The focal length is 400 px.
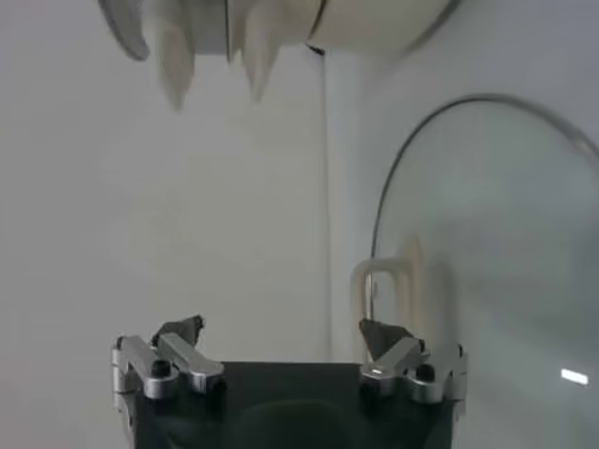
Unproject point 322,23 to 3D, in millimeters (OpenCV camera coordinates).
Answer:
(14, -126, 255)

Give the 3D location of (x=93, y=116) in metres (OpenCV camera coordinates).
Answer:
(-0.302, -0.158, 0.562)

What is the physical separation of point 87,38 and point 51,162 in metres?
0.190

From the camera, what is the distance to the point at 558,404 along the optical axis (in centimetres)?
19.9

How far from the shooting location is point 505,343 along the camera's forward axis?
0.754 ft

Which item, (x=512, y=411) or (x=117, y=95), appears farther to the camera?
(x=117, y=95)

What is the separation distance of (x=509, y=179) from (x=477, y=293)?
0.235 feet

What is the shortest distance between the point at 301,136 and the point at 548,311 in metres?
0.438

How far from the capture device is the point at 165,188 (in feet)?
1.864

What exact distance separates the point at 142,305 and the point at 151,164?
205mm

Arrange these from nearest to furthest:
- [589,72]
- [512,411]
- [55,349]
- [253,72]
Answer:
[589,72], [512,411], [253,72], [55,349]

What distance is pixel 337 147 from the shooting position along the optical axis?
1.738ft

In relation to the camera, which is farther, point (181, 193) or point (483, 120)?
point (181, 193)

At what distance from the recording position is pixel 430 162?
298mm

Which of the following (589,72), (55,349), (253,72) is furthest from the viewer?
(55,349)

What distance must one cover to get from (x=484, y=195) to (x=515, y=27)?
8.8 cm

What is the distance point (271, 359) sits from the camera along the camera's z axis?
1.910ft

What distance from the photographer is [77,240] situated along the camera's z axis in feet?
1.819

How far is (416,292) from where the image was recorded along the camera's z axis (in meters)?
0.315

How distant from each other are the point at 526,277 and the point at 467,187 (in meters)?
0.066

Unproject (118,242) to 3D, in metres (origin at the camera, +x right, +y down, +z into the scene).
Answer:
(-0.262, 0.026, 0.560)

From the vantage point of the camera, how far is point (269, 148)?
0.583 m

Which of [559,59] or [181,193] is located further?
[181,193]
